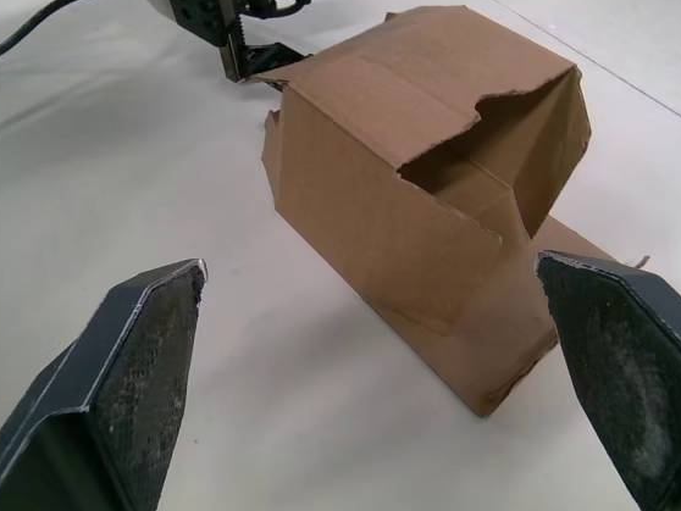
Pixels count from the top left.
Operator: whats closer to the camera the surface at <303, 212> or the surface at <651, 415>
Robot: The surface at <651, 415>.
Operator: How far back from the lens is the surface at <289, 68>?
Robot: 7.7 in.
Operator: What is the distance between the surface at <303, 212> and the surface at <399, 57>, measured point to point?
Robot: 3.1 in.
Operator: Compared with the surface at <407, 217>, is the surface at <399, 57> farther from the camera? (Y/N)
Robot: Y.
